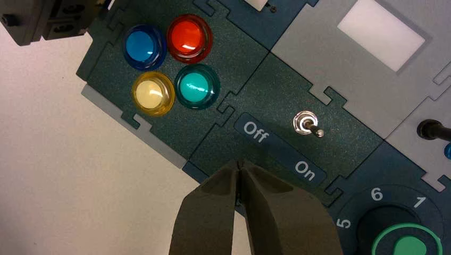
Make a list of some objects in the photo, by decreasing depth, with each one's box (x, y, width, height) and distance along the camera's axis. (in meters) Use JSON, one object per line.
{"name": "yellow push button", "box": [132, 72, 43, 44], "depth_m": 0.163}
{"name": "puzzle-piece task board", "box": [77, 0, 374, 255], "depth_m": 0.159}
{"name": "metal toggle switch", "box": [293, 110, 31, 28], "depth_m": 0.157}
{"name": "teal push button", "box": [174, 64, 47, 45], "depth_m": 0.157}
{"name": "blue push button", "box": [123, 24, 43, 47], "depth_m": 0.157}
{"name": "puzzle-piece task board", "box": [387, 88, 64, 103], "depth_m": 0.154}
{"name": "red push button", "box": [167, 14, 46, 50], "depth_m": 0.152}
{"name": "black plastic part", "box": [417, 120, 34, 21], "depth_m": 0.145}
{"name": "black plastic part", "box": [0, 0, 111, 46], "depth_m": 0.086}

